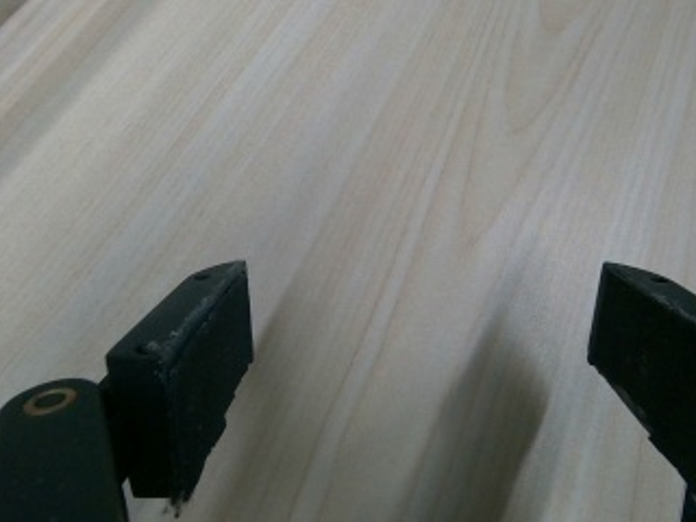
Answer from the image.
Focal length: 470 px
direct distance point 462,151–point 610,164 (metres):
0.046
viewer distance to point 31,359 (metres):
0.111
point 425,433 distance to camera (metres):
0.110
